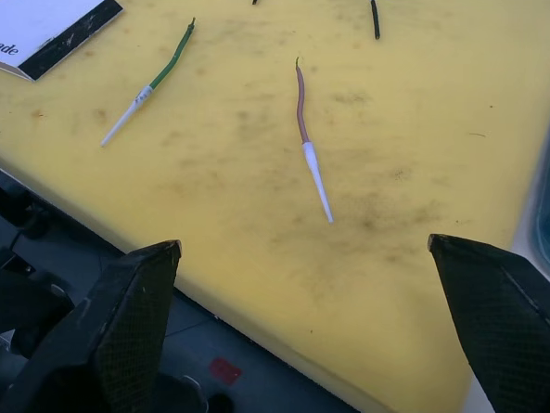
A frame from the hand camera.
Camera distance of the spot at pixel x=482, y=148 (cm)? Roughly 18.0cm from the viewpoint.
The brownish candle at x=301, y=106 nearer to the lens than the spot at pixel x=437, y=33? Yes
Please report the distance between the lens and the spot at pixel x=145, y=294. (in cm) Roughly 7.7cm.
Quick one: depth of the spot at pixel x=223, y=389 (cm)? I'd estimate 79.9cm.
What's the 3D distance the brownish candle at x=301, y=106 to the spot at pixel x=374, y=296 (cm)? They're about 10.8cm apart.
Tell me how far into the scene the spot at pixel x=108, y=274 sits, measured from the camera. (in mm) Looks like 75mm.
